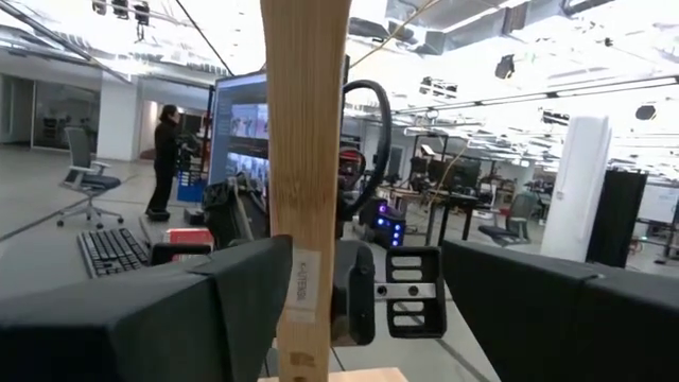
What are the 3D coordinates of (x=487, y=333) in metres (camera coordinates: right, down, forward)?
(0.038, 0.036, 0.088)

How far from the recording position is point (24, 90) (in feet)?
15.976

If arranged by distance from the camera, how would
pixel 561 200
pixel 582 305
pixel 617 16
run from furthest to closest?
pixel 561 200 → pixel 617 16 → pixel 582 305

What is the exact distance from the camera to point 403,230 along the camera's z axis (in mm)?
5233

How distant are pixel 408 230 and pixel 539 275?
18.580 ft

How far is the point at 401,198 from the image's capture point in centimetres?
548.7

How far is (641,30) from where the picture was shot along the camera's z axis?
12.772 ft

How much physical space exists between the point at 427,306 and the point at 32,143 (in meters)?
6.519

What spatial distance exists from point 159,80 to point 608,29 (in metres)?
5.842

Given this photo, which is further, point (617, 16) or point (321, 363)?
point (617, 16)

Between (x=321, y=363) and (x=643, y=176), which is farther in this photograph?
(x=643, y=176)

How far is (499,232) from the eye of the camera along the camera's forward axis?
16.994ft

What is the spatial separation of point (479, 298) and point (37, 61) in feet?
22.103

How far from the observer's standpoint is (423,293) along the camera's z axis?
8.70 inches

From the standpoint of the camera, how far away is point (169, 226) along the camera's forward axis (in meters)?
1.155

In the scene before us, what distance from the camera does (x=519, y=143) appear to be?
17.572 ft

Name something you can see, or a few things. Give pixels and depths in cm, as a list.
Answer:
- shaft (306,181): 10.7 cm

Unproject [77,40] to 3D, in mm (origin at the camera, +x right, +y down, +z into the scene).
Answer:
(-3610, -2091, 4703)
